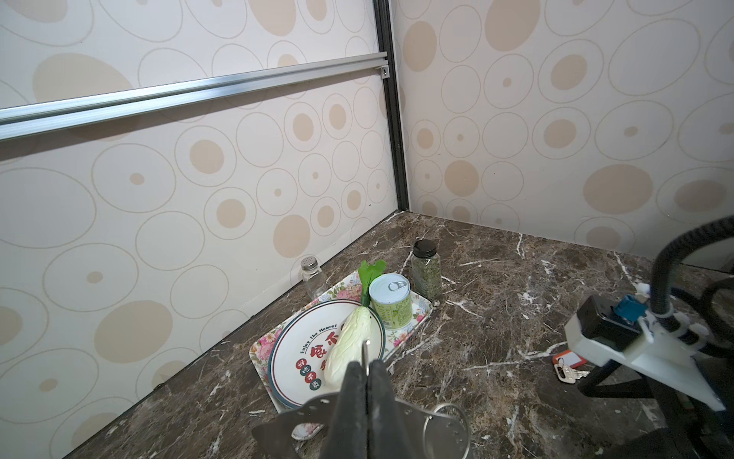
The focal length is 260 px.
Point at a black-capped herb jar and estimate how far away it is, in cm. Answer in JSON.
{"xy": [424, 259], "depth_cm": 46.8}
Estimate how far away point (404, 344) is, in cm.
43.2
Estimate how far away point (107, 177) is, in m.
0.392
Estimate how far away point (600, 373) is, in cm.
26.9
